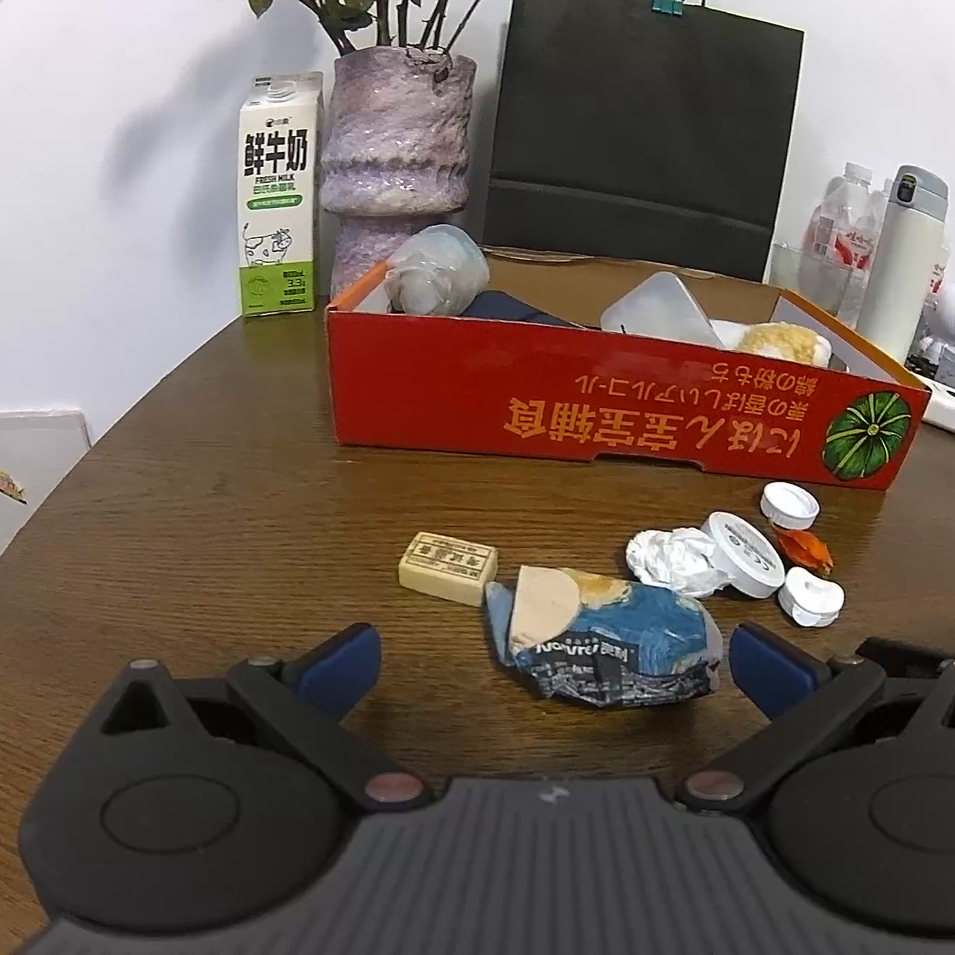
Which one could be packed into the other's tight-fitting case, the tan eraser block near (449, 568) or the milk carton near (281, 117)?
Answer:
the tan eraser block
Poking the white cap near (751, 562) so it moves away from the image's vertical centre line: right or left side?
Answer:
left
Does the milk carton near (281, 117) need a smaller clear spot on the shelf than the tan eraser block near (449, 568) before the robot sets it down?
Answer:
no
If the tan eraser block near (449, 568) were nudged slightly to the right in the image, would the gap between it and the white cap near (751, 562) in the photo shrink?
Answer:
yes
